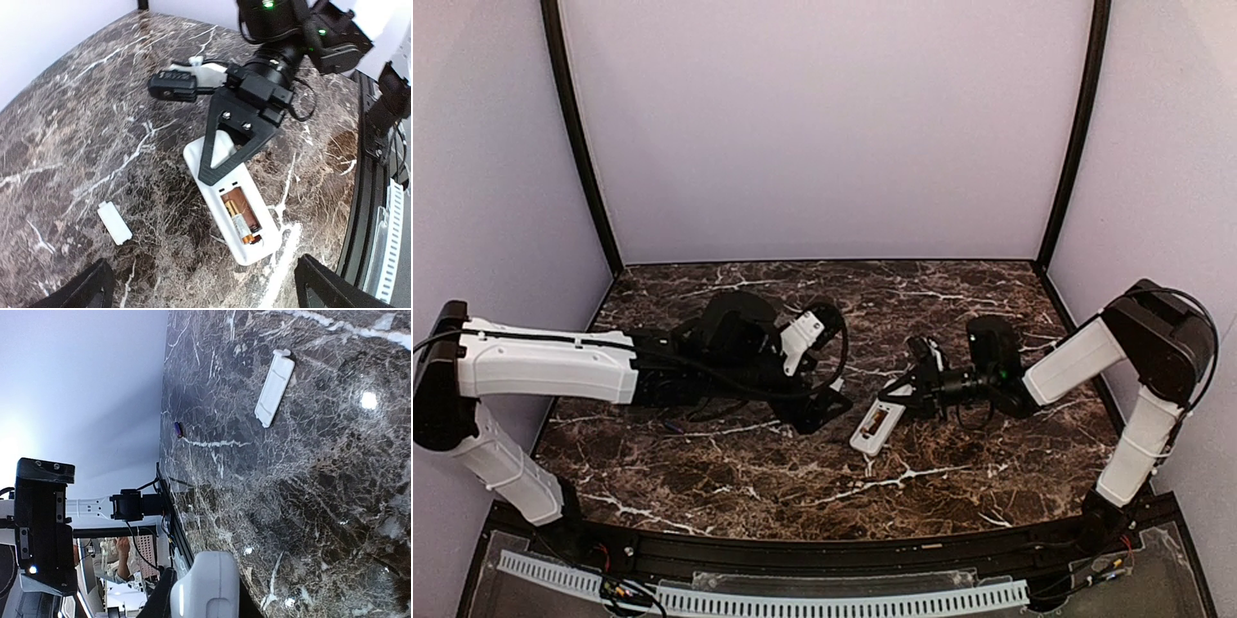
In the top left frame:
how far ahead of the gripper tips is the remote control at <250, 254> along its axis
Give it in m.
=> About 0.068 m.
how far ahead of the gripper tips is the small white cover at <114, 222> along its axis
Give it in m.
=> About 0.136 m.
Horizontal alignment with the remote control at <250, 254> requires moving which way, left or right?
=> Right.
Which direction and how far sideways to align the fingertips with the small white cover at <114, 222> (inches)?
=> Left 4.4 in.
